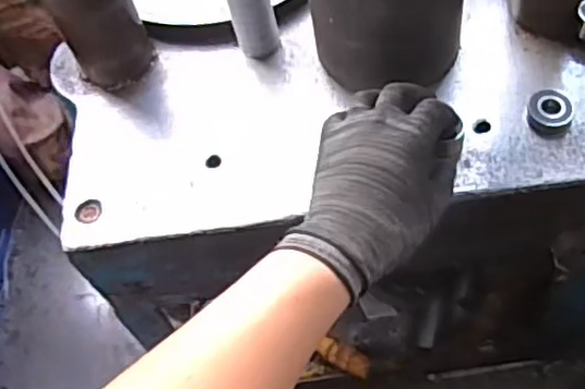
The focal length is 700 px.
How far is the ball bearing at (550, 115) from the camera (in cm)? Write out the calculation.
Opposite edges: (550, 89), (550, 136)
Physical span: about 4.0 cm
Span in pixels = 136 - 89 = 47 px
Distance from the camera = focal length * physical span / span in pixels = 700 * 4.0 / 47 = 59.6 cm
